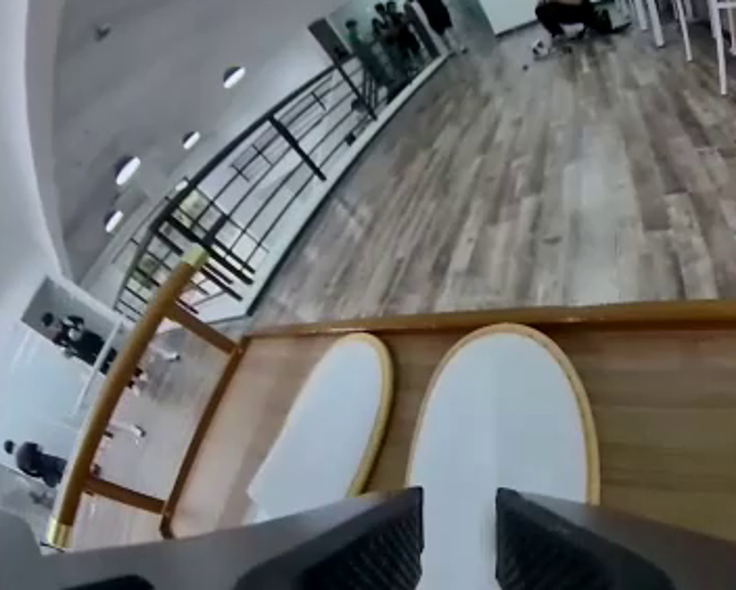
**Find the distance between pixel (237,325) and the camera.
(1) 5.5 m (2) 2.7 m (3) 3.9 m**
(2) 2.7 m

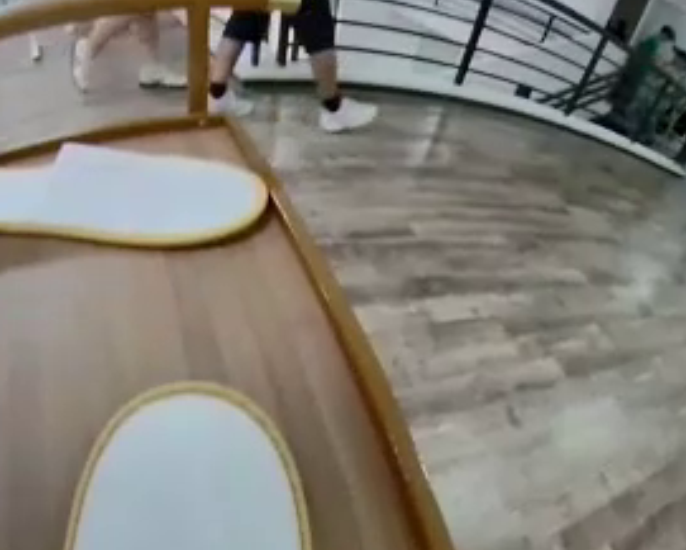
**Find the distance between pixel (449,171) and the camera.
(1) 10.2 m (2) 2.1 m (3) 4.7 m**
(2) 2.1 m

